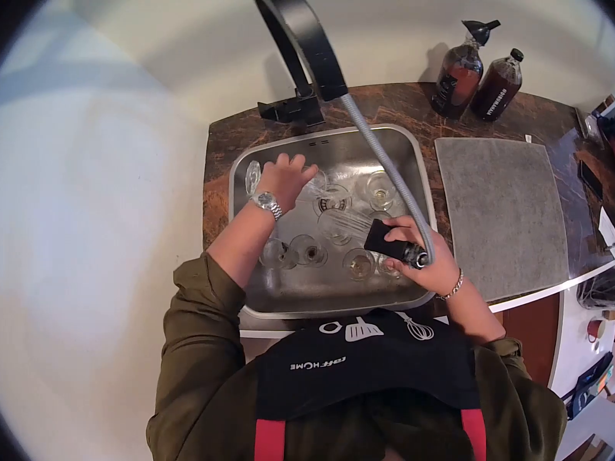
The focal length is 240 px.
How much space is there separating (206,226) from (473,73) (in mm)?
726

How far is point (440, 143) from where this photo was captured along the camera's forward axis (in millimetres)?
462

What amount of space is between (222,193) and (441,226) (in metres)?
0.533

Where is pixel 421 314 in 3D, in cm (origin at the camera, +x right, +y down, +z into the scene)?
(24.5, 18.0, 44.4)

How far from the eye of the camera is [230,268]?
0.317 m

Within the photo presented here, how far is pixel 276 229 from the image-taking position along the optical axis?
68.2cm

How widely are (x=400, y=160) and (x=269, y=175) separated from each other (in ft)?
1.201

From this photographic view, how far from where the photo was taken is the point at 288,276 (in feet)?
2.216

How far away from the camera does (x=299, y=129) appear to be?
56.1cm

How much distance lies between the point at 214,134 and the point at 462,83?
66.6cm

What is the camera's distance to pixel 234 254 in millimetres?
323

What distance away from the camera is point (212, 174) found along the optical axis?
60.2 centimetres

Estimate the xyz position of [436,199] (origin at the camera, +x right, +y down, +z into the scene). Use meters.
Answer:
(0.281, -0.070, 0.458)

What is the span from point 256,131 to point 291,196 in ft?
0.956

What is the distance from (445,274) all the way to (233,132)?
2.021 ft

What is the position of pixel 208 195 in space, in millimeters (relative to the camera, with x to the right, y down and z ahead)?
(-268, -95, 594)

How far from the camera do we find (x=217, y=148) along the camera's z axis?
0.615 metres

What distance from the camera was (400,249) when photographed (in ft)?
0.981
